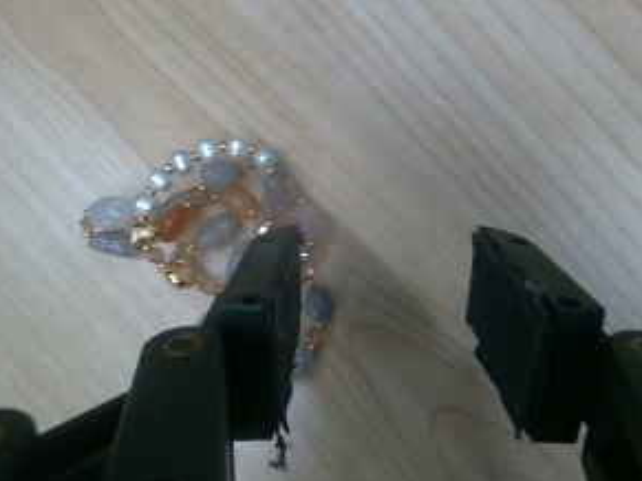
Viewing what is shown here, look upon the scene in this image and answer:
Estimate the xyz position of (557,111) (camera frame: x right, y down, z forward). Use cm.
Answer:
(6.2, -3.4, 12.4)

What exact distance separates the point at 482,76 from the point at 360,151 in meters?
0.038

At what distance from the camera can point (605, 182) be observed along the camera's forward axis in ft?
0.401

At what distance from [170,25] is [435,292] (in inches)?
4.01

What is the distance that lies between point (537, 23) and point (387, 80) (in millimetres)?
43

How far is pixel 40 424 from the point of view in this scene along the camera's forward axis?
127 mm

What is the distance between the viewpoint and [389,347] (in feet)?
0.402

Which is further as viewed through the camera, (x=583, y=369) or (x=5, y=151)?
(x=5, y=151)

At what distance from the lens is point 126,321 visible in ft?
0.418

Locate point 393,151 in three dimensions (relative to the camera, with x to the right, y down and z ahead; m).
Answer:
(0.019, -0.024, 0.126)

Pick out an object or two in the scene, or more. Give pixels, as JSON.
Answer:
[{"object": "beaded bracelet", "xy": [206, 215]}]

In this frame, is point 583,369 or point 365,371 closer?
point 583,369

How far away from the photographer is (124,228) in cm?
12.9

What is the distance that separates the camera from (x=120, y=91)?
13.3 centimetres

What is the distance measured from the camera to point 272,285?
3.07 inches

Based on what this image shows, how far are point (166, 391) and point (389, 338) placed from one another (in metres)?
0.073

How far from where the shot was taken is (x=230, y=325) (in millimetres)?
73
